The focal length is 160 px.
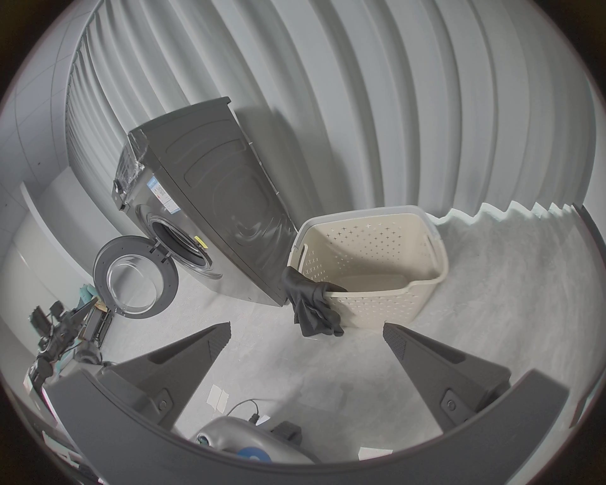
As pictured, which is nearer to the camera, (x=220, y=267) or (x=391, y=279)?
(x=220, y=267)

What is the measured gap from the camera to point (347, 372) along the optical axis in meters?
0.47

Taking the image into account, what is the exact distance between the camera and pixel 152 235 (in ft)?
2.05

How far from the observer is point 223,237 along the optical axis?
47.4cm

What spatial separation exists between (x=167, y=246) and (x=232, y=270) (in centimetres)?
42.1

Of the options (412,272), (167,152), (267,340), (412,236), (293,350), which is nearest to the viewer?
(167,152)

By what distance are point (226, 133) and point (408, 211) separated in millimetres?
654

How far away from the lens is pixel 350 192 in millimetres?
849

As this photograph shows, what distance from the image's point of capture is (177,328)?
0.90 m

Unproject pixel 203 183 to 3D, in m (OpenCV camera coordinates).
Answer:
(-0.288, -0.169, 0.410)

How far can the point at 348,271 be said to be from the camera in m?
0.73

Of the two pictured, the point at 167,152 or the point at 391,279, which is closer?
the point at 167,152

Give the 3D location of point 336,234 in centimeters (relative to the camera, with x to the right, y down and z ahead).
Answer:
(11.8, -2.7, 57.4)

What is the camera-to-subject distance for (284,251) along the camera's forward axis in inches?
30.60

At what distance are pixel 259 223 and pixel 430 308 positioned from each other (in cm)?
74.4

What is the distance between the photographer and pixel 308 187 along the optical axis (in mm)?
851

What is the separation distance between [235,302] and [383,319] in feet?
2.60

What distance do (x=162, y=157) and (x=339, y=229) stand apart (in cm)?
56.3

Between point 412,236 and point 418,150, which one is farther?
point 418,150

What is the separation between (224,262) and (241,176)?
12.21 inches

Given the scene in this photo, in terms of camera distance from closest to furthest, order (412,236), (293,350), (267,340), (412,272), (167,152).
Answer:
(167,152) < (412,236) < (412,272) < (293,350) < (267,340)

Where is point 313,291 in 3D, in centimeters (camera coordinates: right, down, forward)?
(2.2, 11.2, 35.9)

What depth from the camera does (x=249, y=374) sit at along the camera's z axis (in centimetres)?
57.2
